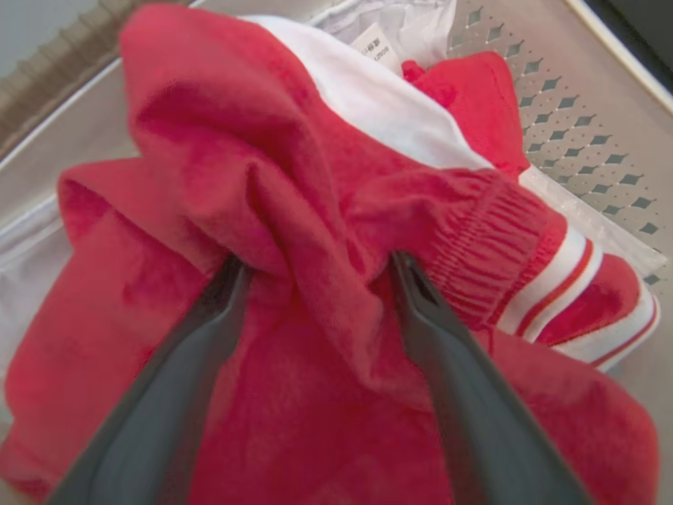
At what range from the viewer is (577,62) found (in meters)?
0.158

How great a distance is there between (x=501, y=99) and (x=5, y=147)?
18.6 cm

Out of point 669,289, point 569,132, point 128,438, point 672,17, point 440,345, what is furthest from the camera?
point 569,132

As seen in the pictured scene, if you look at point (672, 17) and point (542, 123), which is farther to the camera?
point (542, 123)

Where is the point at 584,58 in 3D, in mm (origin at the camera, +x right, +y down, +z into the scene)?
(113, -89, 156)

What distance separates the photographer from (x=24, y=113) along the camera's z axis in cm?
8.5

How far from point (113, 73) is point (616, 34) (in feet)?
0.647

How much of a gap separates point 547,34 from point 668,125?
6.7 centimetres

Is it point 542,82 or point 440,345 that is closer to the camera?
point 440,345

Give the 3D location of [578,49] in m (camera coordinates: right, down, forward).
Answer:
(0.110, -0.092, 0.154)

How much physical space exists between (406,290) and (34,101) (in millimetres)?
115

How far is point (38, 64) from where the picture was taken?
8.3cm

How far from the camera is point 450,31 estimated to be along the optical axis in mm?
177

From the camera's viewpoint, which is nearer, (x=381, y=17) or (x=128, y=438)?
(x=128, y=438)

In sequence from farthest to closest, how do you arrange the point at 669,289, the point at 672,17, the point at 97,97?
the point at 669,289 > the point at 672,17 > the point at 97,97

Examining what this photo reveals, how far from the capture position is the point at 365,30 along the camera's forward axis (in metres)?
0.165

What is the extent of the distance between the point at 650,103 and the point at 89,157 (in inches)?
9.03

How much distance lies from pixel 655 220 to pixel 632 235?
13 millimetres

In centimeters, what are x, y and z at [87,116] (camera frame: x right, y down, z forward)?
(-7.9, -4.3, 10.0)

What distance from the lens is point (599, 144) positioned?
6.92 inches

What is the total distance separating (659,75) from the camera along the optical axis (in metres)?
0.144

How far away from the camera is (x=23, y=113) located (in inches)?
3.34

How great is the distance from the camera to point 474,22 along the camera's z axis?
16.8cm
